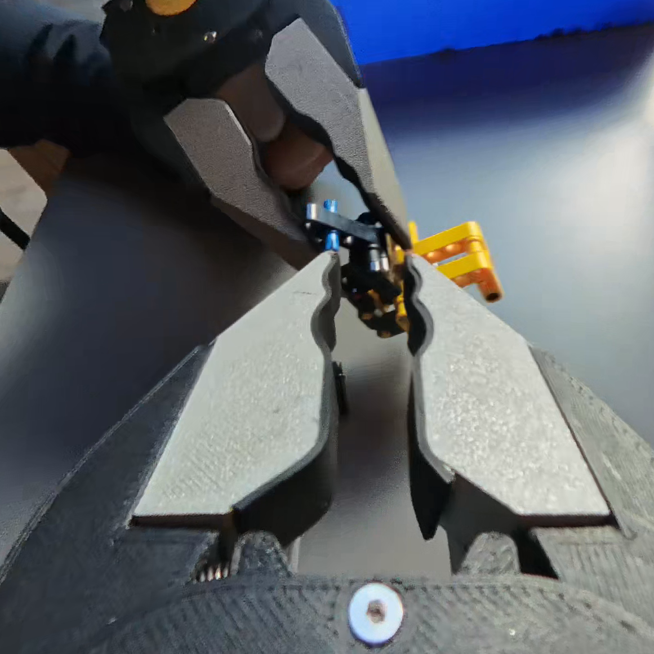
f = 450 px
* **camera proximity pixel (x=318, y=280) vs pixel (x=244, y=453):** pixel (x=244, y=453)
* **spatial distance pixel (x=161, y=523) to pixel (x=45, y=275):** 273 millimeters
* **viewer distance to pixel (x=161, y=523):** 68 millimeters
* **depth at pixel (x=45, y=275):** 293 millimeters
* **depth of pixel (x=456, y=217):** 253 millimeters
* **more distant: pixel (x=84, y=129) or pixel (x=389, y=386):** pixel (x=84, y=129)
